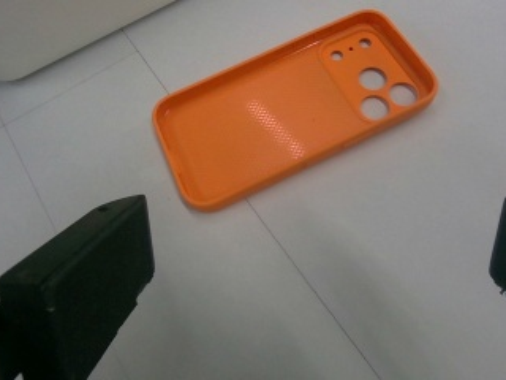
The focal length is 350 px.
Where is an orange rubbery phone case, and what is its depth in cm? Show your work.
Location: (334, 86)
Endpoints: (169, 162), (415, 53)
Span in the image = √((415 - 169)² + (162 - 53)²) = 269 px
Real span ≈ 15.6 cm
Distance = focal length · real span / span in the image = 350 · 15.6 / 269 = 20.3 cm
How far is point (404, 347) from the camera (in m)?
0.15
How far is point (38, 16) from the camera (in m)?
0.19
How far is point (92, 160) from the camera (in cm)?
19.6
